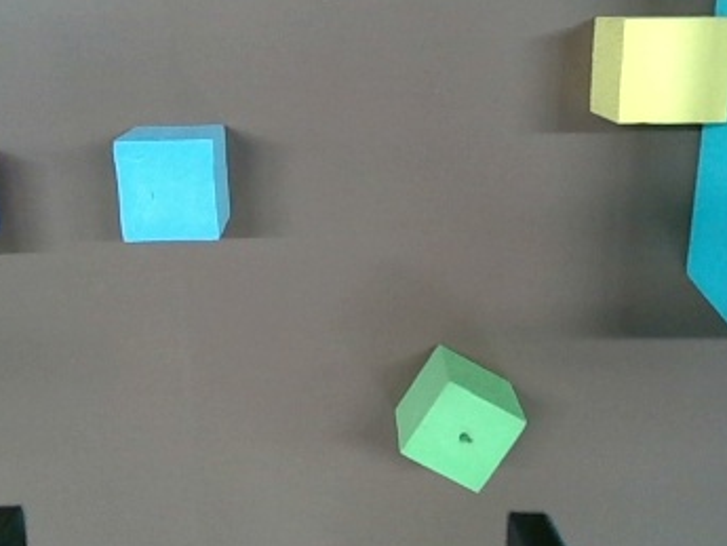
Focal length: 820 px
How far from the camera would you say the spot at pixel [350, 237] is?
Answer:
21.8 inches
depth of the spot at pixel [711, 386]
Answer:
23.3 inches
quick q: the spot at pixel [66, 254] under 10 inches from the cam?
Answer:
No
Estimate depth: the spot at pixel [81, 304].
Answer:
22.2 inches
